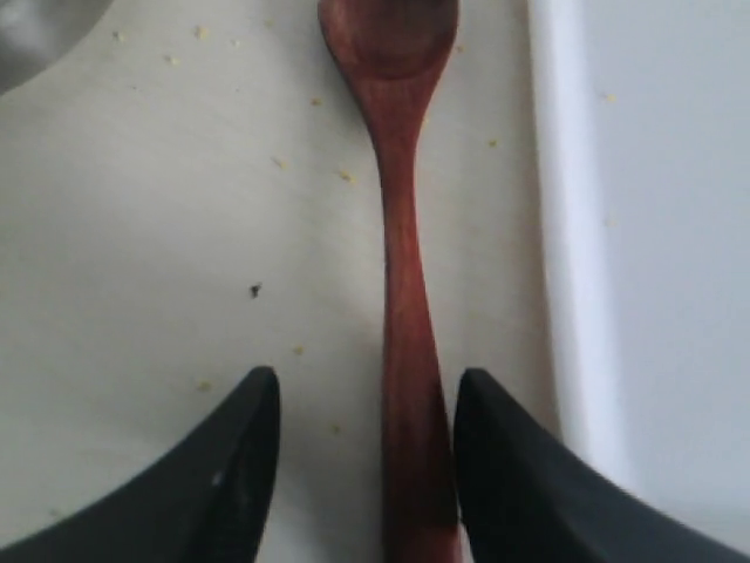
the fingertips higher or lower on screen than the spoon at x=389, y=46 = Lower
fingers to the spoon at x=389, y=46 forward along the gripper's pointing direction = 6.9 centimetres
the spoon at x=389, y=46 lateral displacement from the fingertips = Right: 0.6 centimetres
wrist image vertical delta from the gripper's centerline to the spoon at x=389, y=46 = Up: 7.0 centimetres
